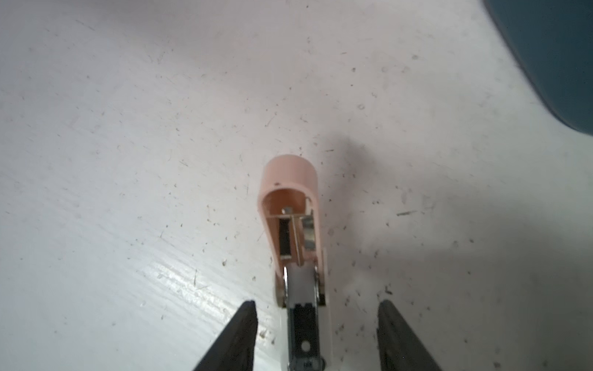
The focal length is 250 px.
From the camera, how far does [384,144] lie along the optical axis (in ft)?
0.48

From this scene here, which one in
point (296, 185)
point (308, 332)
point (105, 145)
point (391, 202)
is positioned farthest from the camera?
point (105, 145)

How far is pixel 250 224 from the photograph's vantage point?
0.15 meters

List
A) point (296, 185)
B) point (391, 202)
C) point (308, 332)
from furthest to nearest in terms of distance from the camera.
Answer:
point (391, 202) → point (308, 332) → point (296, 185)

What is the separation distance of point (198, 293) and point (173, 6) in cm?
18.1

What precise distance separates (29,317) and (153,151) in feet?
0.36

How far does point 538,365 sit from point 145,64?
0.29m

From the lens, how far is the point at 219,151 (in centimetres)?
15.9

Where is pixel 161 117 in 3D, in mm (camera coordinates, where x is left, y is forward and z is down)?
(86, 166, -42)

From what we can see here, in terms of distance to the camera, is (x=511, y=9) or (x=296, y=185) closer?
(x=296, y=185)

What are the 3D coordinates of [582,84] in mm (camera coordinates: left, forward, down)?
(-145, 110, -48)

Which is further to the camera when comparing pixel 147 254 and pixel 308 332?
pixel 147 254

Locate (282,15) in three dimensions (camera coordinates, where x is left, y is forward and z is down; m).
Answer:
(0.009, 0.167, -0.110)

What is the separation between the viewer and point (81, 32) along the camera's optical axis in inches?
7.14

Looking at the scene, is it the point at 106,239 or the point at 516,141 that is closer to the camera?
the point at 516,141

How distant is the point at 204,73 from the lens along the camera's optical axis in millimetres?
167

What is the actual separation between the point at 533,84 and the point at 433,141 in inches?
2.94

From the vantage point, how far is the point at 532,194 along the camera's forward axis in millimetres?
134

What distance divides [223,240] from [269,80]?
99 millimetres

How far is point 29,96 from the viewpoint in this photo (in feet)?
0.59

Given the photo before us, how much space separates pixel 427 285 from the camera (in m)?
0.14

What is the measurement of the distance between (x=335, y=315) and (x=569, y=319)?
0.13 m

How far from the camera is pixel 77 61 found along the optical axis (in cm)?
17.8
